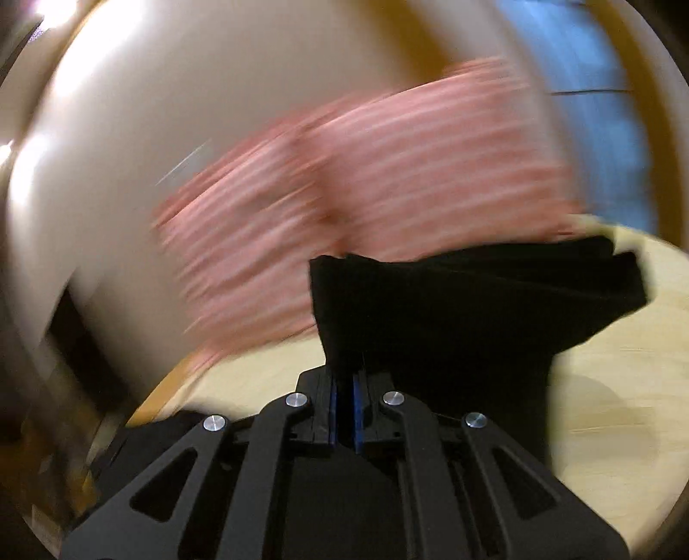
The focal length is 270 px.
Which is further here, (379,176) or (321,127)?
(321,127)

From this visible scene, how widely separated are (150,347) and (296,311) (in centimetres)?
78.4

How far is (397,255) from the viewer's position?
437 mm

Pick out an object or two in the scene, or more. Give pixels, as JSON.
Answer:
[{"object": "yellow cover", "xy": [603, 379]}, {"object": "pants", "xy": [452, 310]}]

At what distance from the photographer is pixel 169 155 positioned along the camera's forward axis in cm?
56.1

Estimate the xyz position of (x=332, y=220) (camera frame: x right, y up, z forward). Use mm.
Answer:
(-22, 122, 534)

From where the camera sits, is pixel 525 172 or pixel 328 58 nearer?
pixel 525 172

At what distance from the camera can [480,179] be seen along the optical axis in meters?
0.352

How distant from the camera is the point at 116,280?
745 millimetres

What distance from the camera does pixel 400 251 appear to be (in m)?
0.431

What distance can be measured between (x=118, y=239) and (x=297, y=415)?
3.295 ft

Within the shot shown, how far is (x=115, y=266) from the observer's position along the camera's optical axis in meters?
0.723

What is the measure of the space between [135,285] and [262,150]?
2.241 feet

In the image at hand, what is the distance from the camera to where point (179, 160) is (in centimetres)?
56.4

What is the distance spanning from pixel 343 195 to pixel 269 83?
1.126 ft

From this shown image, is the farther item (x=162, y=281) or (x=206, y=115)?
(x=162, y=281)

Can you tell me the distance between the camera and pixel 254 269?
510 mm

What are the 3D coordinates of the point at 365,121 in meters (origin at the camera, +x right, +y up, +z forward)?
(0.040, 0.278, 0.405)
